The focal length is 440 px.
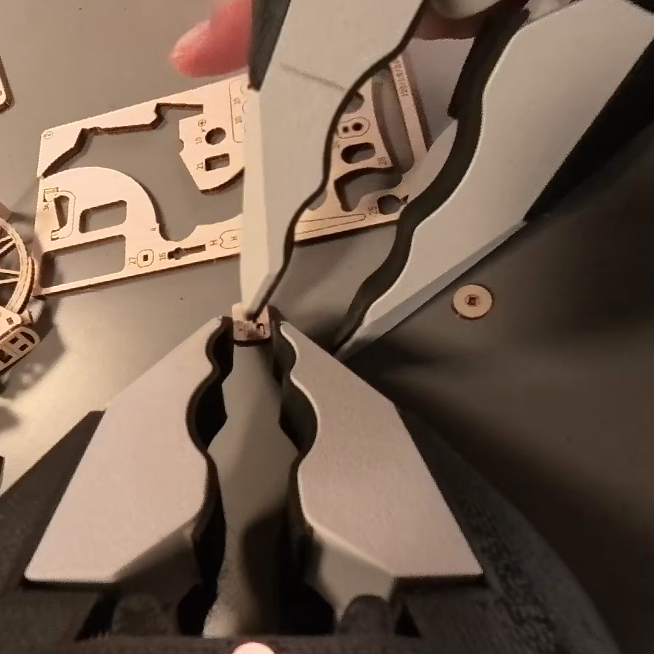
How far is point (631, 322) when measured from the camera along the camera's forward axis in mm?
149

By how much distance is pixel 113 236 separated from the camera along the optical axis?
0.180 meters

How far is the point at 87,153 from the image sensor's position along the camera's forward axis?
20.3cm

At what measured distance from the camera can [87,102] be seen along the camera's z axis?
0.216 m

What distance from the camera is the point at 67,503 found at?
65 mm

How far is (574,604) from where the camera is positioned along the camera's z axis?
64 mm

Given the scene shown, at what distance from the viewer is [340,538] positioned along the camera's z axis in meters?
0.067

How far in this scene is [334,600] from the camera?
0.233 ft

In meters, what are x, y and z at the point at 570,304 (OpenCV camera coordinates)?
(0.072, -0.005, 0.152)

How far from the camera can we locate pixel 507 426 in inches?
5.46
